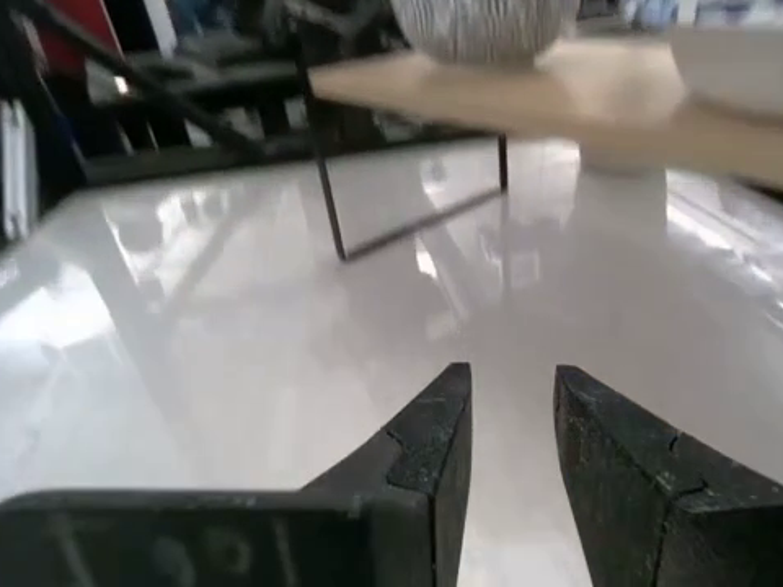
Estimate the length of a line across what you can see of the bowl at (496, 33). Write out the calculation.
True span ≈ 9.8 cm
Edge pixels: (403, 33), (560, 33)
Span in the image = 560 - 403 = 157 px
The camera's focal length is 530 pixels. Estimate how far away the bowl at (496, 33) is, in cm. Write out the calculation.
Distance = focal length * true span / span in the image = 530 * 9.8 / 157 = 33.1 cm
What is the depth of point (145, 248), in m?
0.50
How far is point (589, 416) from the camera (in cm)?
8.1
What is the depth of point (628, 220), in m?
0.48
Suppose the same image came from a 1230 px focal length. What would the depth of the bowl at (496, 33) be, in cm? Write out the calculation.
Distance = focal length * true span / span in the image = 1230 * 9.8 / 157 = 76.8 cm
